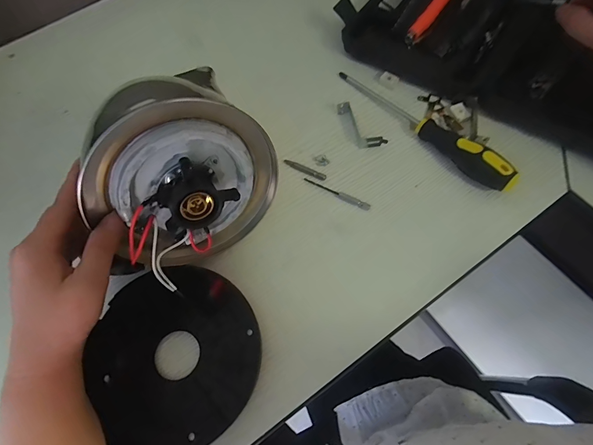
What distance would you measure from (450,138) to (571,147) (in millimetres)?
122

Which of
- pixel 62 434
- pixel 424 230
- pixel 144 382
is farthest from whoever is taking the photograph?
pixel 424 230

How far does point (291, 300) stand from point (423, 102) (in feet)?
0.869

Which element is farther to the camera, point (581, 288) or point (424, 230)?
point (581, 288)

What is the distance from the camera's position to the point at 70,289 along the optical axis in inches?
8.80

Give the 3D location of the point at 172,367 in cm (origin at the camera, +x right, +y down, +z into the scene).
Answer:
(-10.3, 12.0, 28.9)

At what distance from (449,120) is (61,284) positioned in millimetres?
379

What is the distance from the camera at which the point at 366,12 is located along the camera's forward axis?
16.54 inches

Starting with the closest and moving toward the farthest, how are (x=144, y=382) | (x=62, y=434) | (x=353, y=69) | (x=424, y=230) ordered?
(x=62, y=434) < (x=144, y=382) < (x=424, y=230) < (x=353, y=69)

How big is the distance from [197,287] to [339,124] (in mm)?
227

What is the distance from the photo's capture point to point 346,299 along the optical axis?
0.312 metres

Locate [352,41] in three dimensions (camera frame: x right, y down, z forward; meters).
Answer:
(0.067, -0.215, 0.416)

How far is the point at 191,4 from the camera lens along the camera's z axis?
0.451 meters

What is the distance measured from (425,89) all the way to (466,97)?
0.045m

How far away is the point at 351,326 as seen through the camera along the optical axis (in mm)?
306

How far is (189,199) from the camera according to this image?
0.845 ft

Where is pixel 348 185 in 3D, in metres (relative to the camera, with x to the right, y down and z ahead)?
(0.053, -0.038, 0.355)

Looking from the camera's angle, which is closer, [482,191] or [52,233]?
[52,233]

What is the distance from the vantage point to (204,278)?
306 mm

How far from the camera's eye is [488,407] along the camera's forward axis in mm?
446

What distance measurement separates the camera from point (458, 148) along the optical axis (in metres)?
0.341

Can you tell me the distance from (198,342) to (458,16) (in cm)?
47.4

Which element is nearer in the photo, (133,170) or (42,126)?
(133,170)
